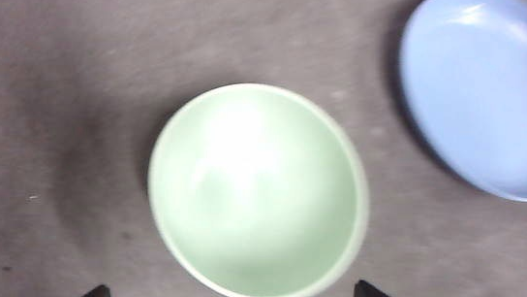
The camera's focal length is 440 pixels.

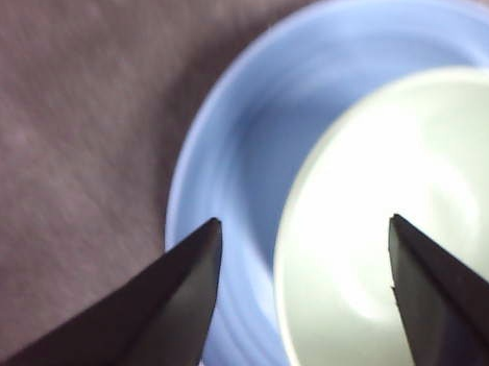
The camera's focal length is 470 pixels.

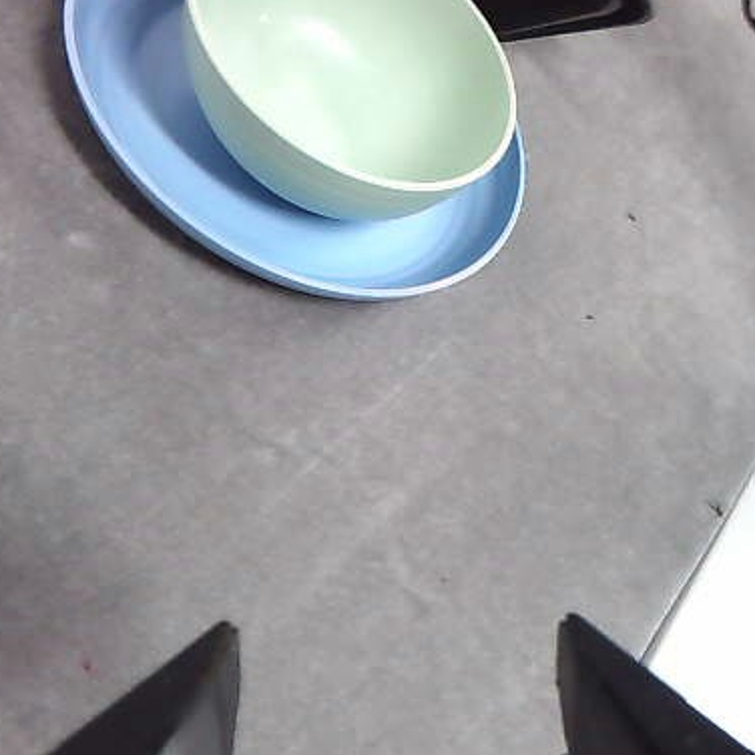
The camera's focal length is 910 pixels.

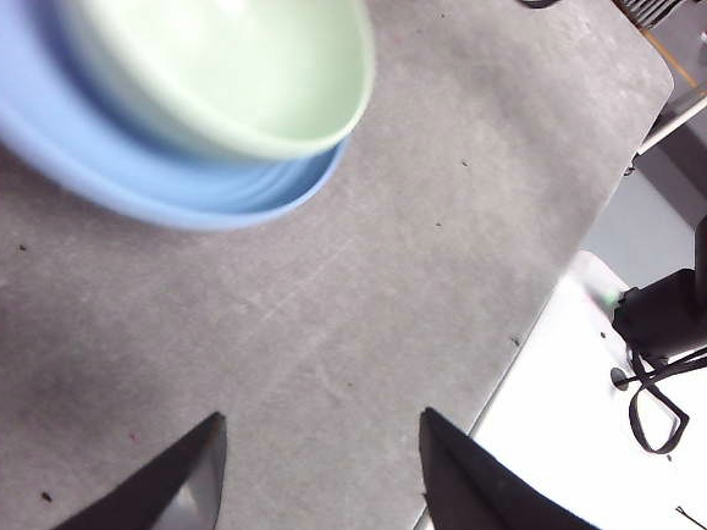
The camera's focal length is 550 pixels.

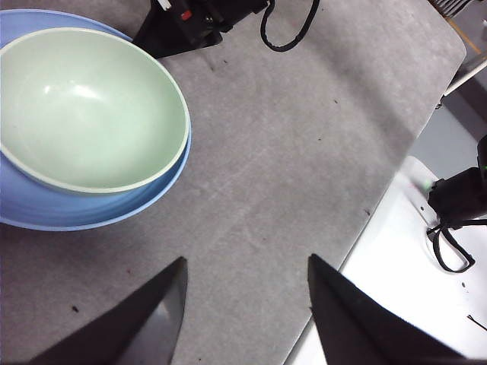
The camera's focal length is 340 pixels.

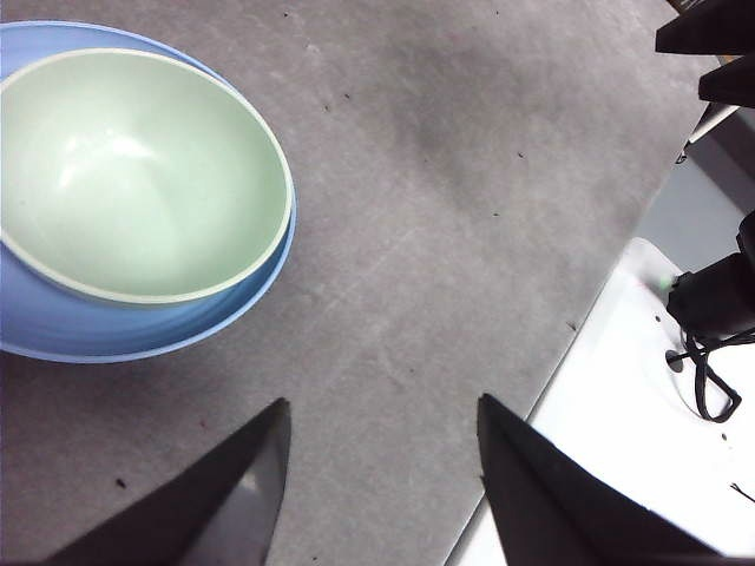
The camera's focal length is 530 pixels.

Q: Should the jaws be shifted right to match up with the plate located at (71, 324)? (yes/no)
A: No.
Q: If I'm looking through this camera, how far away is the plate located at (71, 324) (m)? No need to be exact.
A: 0.23
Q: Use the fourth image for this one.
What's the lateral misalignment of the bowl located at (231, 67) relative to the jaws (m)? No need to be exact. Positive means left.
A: 0.06
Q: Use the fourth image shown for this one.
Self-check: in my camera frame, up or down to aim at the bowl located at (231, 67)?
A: up
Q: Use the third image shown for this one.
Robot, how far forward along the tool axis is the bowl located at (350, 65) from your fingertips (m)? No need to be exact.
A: 0.35
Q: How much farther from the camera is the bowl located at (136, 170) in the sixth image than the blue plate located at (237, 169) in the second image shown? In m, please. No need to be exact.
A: 0.10
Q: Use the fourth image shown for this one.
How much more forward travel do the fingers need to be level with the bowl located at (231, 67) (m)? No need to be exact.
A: 0.26
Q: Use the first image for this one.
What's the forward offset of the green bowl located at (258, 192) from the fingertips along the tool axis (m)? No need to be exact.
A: 0.19
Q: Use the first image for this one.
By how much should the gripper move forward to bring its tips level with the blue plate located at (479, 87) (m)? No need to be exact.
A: 0.30
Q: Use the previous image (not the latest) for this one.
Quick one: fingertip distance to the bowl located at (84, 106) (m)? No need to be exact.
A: 0.24
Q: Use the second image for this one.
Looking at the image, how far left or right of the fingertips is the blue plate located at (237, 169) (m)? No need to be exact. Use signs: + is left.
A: 0.03
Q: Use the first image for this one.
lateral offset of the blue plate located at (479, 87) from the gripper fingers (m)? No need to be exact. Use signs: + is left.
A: -0.22
